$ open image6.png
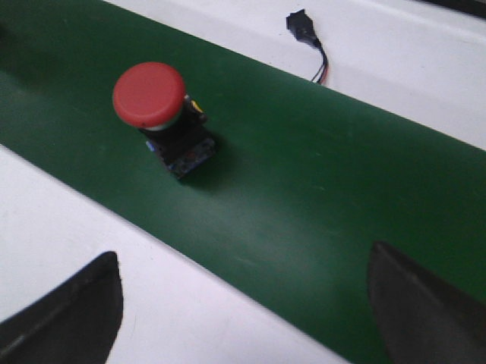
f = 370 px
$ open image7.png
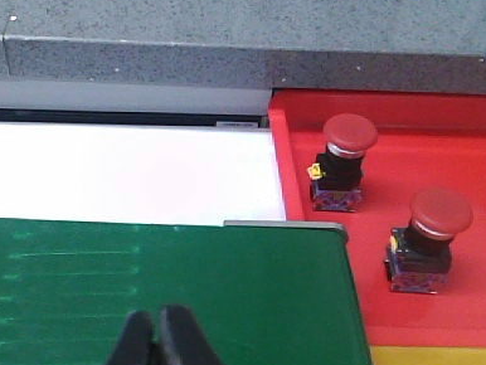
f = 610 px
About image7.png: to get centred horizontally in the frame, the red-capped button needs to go left.
